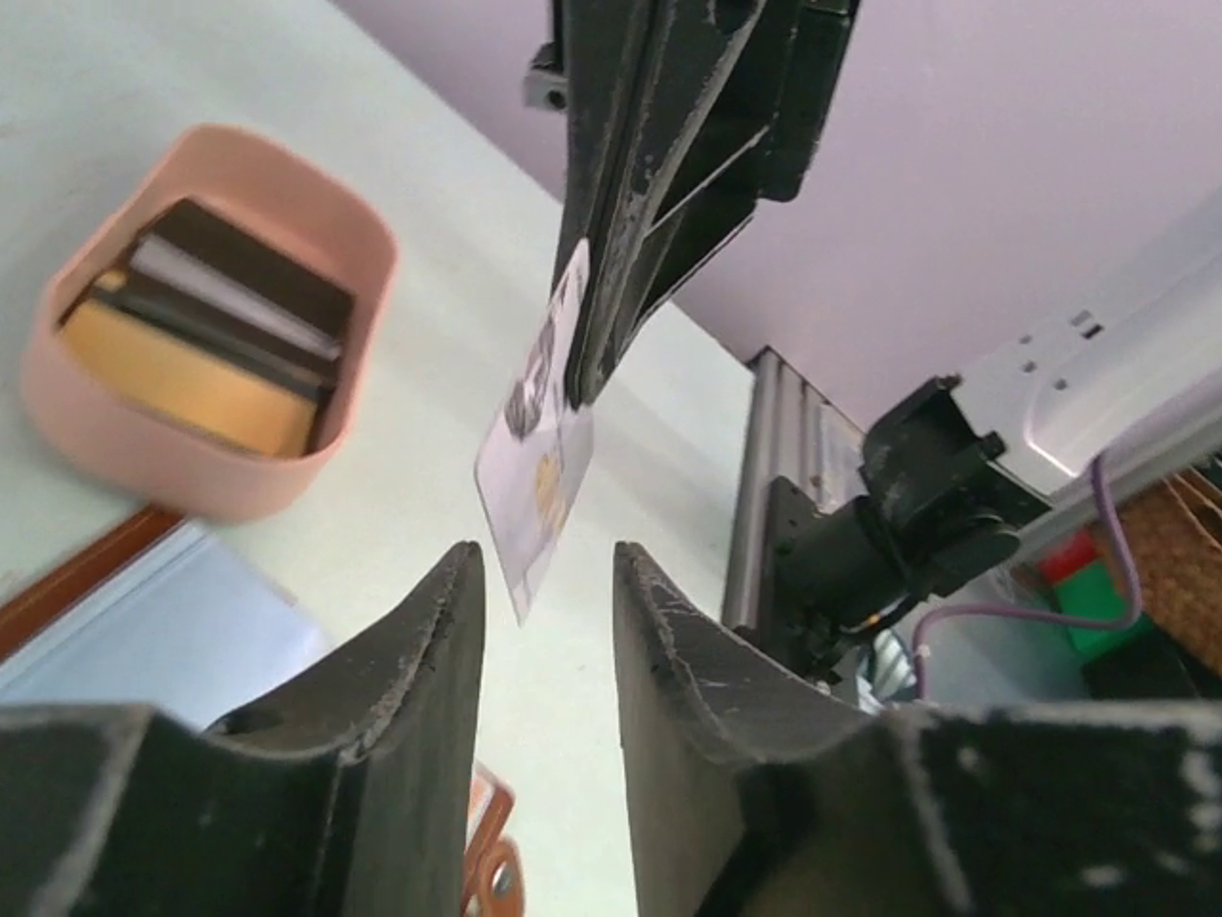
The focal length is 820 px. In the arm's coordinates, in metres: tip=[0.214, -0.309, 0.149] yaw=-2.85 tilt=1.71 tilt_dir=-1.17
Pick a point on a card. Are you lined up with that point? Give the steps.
Card: at (531, 463)
Going straight down, the gripper lands at: (248, 847)
Gap right in the picture ~ -0.005 m (measured parallel to the ground, though from here the point appears right of the landing spot)
Gap up in the picture ~ 0.020 m
Picture right, in the arm's axes = (cos(yaw), sin(yaw)) = (cos(-2.85), sin(-2.85)) = (-0.958, -0.287)
Picture up, in the arm's axes = (-sin(yaw), cos(yaw)) = (0.287, -0.958)
Move = gap right * picture right + gap up * picture up = -0.005 * (-0.958, -0.287) + 0.020 * (0.287, -0.958) = (0.011, -0.018) m
New position = tip + move = (0.214, -0.309) + (0.011, -0.018) = (0.225, -0.327) m
Distance to move = sqrt(0.011**2 + (-0.018)**2) = 0.021 m
Lined up (within 0.02 m)? 0.021 >= 0.02, so no
